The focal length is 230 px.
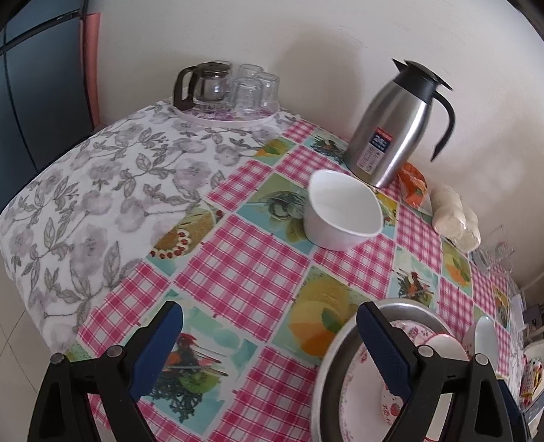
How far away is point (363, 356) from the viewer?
188 millimetres

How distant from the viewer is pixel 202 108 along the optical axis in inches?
18.16

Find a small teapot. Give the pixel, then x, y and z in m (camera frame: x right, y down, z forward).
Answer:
(211, 86), at (-0.135, -0.310, 0.440)

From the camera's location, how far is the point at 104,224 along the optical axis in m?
0.25

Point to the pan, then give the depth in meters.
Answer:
(324,372), 0.157 meters

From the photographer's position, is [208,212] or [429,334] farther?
[208,212]

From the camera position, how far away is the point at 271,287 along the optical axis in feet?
0.84

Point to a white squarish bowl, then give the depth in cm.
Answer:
[339,216], 35.5 cm

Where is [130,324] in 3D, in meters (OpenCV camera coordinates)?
(-0.146, 0.103, 0.184)

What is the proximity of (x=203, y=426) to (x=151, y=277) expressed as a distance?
17.1 cm

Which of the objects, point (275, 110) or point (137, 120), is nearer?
point (137, 120)

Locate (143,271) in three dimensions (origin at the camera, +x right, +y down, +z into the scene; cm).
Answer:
(-14.8, 5.6, 22.8)

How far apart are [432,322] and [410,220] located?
243 mm

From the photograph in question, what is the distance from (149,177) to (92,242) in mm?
135

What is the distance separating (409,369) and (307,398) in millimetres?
182

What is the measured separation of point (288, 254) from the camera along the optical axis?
0.947 ft

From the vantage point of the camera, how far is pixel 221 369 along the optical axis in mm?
184

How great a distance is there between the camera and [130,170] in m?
0.32

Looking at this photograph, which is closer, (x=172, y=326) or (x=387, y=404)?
(x=172, y=326)

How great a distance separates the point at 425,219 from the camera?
43.0 cm
